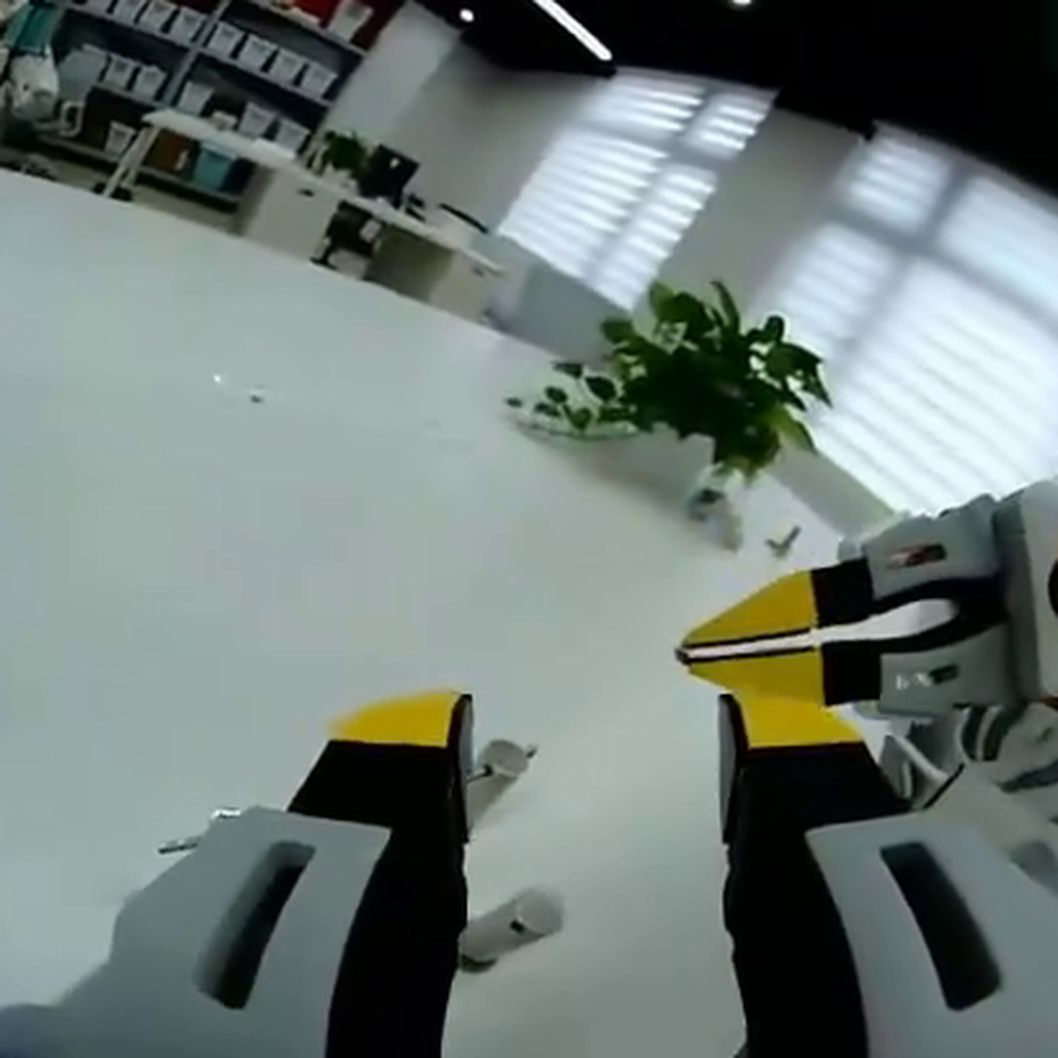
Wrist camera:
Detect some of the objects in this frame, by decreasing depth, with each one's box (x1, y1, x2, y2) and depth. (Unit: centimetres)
- white window blind: [501, 72, 772, 310]; 350.3 cm
- white storage box: [237, 101, 276, 139]; 339.5 cm
- black monitor: [356, 145, 418, 201]; 315.2 cm
- white storage box: [235, 34, 276, 72]; 297.9 cm
- white desk: [103, 111, 501, 320]; 222.5 cm
- green potted plant: [508, 281, 831, 493]; 87.1 cm
- white cylinder: [464, 738, 534, 828]; 19.6 cm

